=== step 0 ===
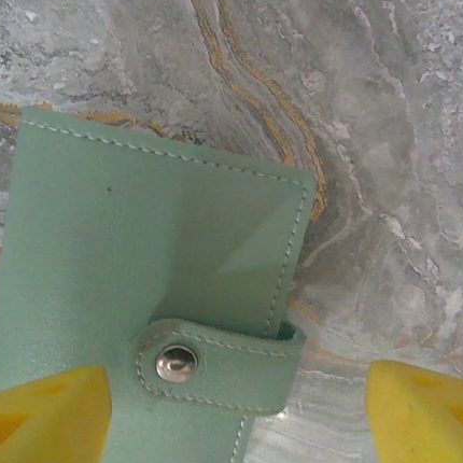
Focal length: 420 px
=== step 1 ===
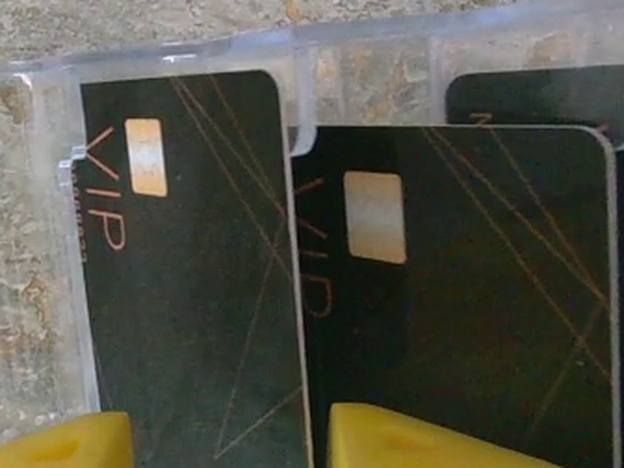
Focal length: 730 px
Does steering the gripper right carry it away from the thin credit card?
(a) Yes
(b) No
b
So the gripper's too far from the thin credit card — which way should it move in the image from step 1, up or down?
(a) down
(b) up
b
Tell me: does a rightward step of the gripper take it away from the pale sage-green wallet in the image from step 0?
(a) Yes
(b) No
a
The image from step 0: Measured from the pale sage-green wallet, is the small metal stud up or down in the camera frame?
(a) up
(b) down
b
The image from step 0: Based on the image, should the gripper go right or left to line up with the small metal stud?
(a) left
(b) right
a
